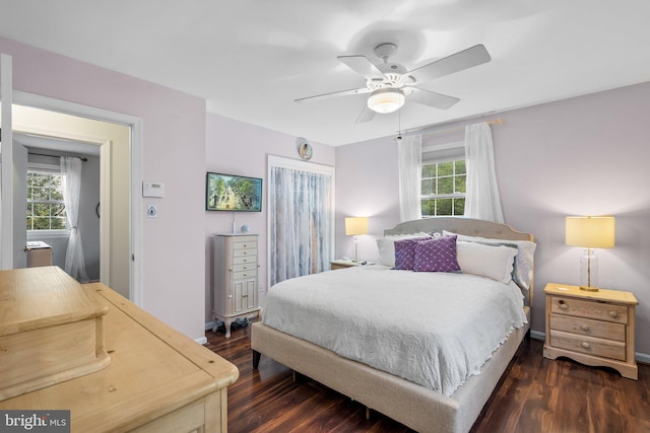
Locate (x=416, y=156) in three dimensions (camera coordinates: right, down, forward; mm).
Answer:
(1218, -794, 4105)

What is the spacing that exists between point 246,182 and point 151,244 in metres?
1.43

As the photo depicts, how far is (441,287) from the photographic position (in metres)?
2.46

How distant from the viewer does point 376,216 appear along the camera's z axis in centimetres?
466

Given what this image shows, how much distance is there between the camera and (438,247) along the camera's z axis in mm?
3117

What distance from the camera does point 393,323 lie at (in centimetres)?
182

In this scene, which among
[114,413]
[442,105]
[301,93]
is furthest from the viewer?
[301,93]

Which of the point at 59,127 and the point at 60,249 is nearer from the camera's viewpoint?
the point at 59,127

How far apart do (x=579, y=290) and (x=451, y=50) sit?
239cm

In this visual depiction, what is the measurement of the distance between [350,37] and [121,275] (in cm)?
350

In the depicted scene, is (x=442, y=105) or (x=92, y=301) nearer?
(x=92, y=301)

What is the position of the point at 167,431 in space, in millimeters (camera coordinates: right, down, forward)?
(-266, 362, 521)

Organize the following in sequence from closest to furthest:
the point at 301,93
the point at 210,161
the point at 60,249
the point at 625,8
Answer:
the point at 625,8
the point at 301,93
the point at 210,161
the point at 60,249

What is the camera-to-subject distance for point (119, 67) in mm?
2467

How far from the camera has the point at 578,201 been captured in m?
3.03

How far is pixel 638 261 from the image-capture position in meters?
2.74

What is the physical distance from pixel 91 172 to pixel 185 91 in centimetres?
421

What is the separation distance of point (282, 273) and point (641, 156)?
4.02 meters

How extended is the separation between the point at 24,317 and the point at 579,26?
2848 millimetres

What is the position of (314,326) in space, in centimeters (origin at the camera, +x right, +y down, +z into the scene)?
(-7, 77, 216)

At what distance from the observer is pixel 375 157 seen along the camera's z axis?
4668 millimetres

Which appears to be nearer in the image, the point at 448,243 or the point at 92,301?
the point at 92,301

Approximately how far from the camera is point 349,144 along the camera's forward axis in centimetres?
498
